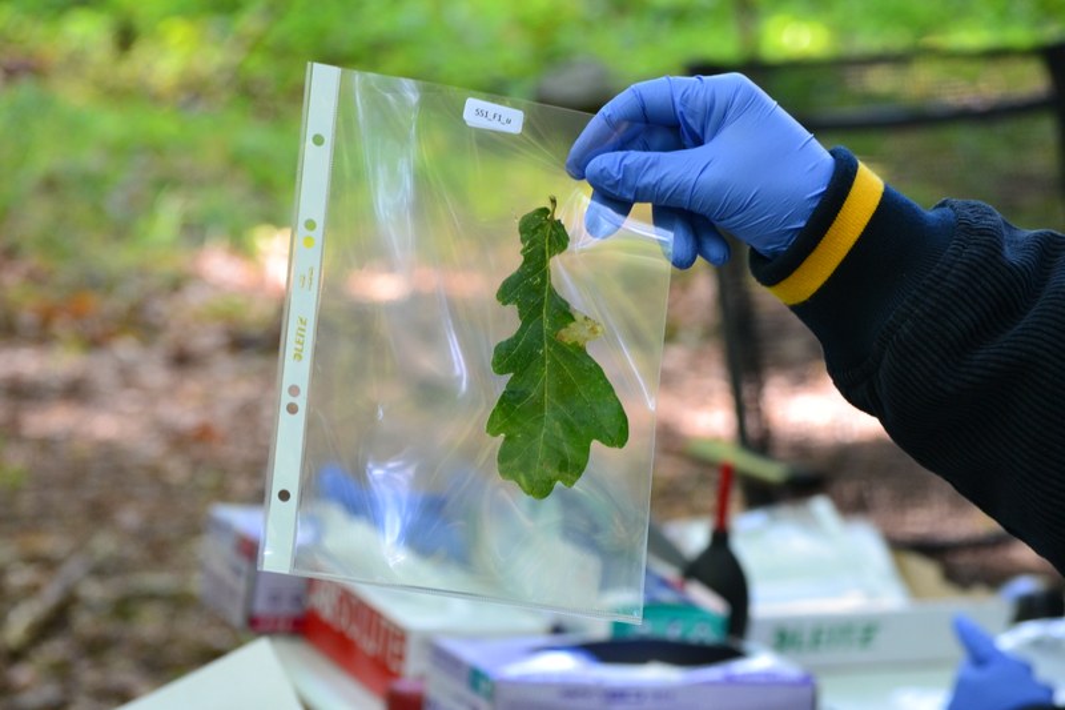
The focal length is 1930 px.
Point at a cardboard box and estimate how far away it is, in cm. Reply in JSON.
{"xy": [609, 677], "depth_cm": 132.8}
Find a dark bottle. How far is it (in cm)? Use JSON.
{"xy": [723, 562], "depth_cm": 162.3}
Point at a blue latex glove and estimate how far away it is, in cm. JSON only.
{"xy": [702, 165], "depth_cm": 110.8}
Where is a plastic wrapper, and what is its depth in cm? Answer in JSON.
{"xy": [437, 344], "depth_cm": 110.9}
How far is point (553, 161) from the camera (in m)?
1.123
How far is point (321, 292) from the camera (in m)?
1.070
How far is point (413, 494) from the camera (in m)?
1.097
